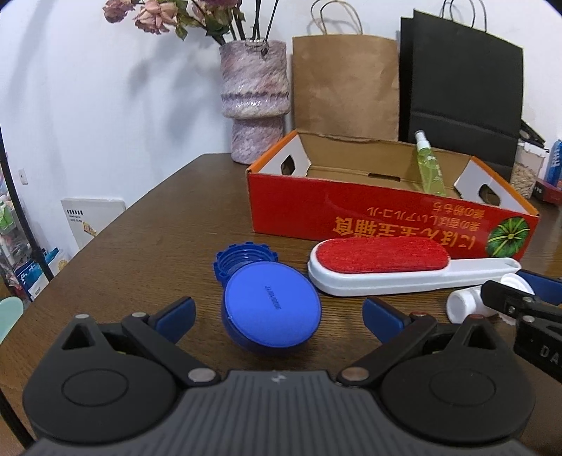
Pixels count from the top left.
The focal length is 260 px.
distance from the small white bottle @ (464, 307) to the round blue lidded container @ (272, 305) is roughly 0.142 m
The round blue lidded container @ (272, 305) lies at roughly 0.162 m from the camera.
The depth of the small white bottle @ (464, 307) is 0.154 m.
From where the picture was taken, the red-and-white lint brush @ (393, 268) is about 0.191 m away.
From the viewpoint of this photo, pixel (243, 139) is 0.471 m away.
The depth of pixel (120, 231) is 0.301 m.
In the comparison between pixel (414, 228) and pixel (63, 175), the closer to the camera is pixel (414, 228).
The segment joining the red-and-white lint brush @ (393, 268) and pixel (96, 131) has a length of 0.877 m.
